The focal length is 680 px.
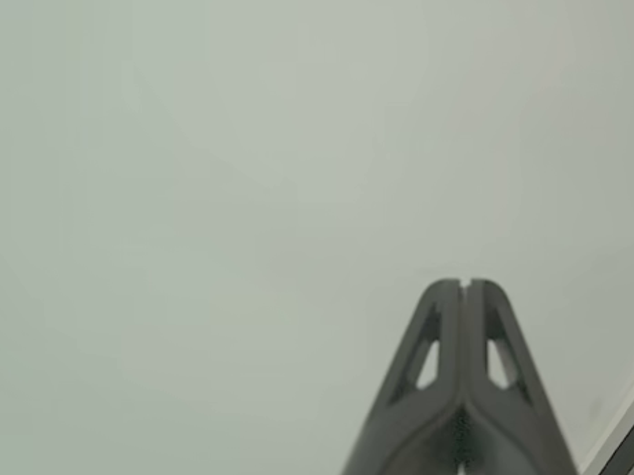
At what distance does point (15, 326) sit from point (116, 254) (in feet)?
0.520

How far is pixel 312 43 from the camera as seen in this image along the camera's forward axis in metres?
0.587

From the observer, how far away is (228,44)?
0.600 meters

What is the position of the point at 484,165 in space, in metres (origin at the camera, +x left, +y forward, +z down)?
(-0.156, 0.618, -0.067)

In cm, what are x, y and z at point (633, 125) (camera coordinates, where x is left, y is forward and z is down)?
(-28.6, 57.2, -10.2)

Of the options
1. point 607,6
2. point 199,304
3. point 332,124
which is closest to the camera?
point 607,6

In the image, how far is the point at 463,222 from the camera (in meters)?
0.655

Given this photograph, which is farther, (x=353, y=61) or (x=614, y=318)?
(x=614, y=318)

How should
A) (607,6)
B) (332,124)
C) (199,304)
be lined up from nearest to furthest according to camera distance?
1. (607,6)
2. (332,124)
3. (199,304)

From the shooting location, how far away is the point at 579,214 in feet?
2.062

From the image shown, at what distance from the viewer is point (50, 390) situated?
857mm

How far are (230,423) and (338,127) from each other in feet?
1.341

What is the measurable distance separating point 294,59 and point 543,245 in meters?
0.301

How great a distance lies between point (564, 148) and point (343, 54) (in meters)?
0.218

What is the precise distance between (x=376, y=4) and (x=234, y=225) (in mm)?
262

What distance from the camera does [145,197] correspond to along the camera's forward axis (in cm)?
69.6

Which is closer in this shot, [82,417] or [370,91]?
[370,91]

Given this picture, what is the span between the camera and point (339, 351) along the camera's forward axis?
0.765 metres

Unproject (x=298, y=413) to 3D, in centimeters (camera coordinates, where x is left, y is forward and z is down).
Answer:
(1.9, 82.5, 20.7)

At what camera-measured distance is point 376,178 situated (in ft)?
2.118

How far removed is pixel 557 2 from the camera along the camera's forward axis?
0.528 m

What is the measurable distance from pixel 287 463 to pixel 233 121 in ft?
1.479

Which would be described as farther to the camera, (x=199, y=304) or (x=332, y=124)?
(x=199, y=304)
